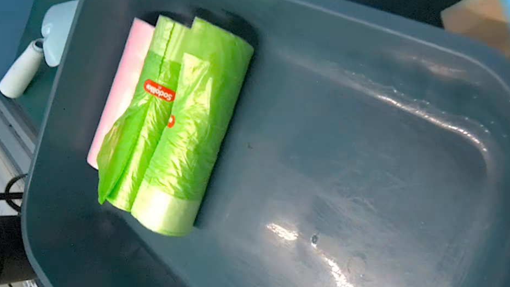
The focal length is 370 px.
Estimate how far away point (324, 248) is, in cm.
24.7
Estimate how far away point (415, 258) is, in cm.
21.8
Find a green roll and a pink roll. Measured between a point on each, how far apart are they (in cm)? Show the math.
Green roll: pixel (215, 59), depth ~ 26.0 cm
Pink roll: pixel (128, 73), depth ~ 31.2 cm
Difference across the image ~ 8.8 cm
Depth difference = 31.2 - 26.0 = 5.2 cm
Straight-line distance = sqrt(difference across the image**2 + depth difference**2) = sqrt(8.8**2 + 5.2**2) = 10.2 cm
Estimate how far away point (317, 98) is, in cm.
25.9
